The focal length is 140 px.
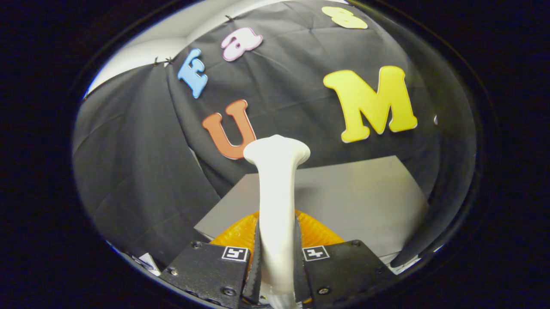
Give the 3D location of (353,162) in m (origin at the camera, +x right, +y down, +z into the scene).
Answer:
(0.306, 0.028, 0.512)

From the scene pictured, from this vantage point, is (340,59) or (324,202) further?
(340,59)

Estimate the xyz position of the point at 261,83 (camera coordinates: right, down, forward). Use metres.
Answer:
(-0.066, -0.325, 0.464)

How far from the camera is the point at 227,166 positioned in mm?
691

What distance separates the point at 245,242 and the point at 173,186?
0.738 meters

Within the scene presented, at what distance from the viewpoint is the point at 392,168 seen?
242 millimetres

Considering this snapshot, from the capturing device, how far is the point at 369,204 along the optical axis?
0.187 meters

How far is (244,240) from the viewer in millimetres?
81

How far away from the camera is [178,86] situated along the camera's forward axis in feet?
1.800

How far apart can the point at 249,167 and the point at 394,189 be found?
0.597 metres

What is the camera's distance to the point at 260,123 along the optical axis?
0.543 meters

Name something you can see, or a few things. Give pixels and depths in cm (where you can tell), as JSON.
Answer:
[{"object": "grey table", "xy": [360, 202], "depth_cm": 20.1}, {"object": "black cloth wall", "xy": [142, 171]}, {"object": "orange garment", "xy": [240, 234]}, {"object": "white garment steamer", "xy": [277, 189]}]

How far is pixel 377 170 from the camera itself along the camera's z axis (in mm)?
261

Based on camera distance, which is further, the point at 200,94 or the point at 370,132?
the point at 200,94

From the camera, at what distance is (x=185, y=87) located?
1.786 feet

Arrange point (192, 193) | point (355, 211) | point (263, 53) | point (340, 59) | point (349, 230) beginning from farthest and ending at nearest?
point (192, 193) → point (263, 53) → point (340, 59) → point (355, 211) → point (349, 230)

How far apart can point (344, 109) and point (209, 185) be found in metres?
0.852

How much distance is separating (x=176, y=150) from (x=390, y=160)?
93.4 centimetres
